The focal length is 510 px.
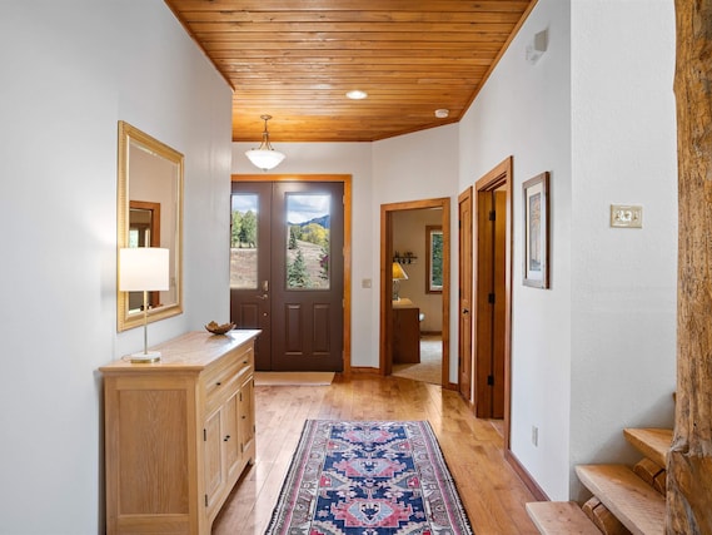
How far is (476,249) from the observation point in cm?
441

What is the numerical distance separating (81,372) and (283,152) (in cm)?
453

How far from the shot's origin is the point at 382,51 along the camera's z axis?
3605 mm

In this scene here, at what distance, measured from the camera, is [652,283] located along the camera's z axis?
2338 mm

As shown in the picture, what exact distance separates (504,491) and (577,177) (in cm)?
178

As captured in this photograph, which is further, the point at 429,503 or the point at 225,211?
the point at 225,211

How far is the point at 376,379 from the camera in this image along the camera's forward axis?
5797 millimetres

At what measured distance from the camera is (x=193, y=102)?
338 cm

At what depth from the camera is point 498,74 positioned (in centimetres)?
369

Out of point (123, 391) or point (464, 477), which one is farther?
point (464, 477)

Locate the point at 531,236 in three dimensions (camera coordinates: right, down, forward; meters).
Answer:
(1.03, -0.18, 2.99)

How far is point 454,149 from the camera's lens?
5.36 metres

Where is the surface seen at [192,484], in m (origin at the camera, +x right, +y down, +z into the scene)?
(-0.69, 0.92, 2.19)

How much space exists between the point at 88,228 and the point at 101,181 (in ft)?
0.80

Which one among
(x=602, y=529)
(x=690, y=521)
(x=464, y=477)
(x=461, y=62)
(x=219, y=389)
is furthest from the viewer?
(x=461, y=62)

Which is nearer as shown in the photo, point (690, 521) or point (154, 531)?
point (690, 521)

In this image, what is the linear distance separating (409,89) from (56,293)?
335cm

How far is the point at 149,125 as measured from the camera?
2.69m

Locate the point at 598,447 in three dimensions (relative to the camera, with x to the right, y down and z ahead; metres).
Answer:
(1.13, 0.84, 2.34)

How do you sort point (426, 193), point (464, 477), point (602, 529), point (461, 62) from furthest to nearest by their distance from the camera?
1. point (426, 193)
2. point (461, 62)
3. point (464, 477)
4. point (602, 529)

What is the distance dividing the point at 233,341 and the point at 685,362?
2204 millimetres

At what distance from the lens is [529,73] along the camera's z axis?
9.78ft

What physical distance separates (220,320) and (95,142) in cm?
200
